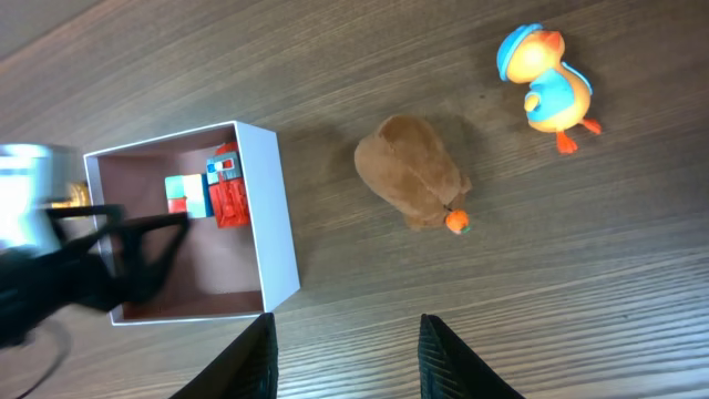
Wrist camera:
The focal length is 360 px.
Not the length, the width: how wide is the plush? Round it.

approx. 10 cm

whats closer to the camera the duck toy located at x=530, y=64 or the red toy located at x=225, y=177

the duck toy

Please report the distance between the lens and the plush. Round it.

approx. 31 cm

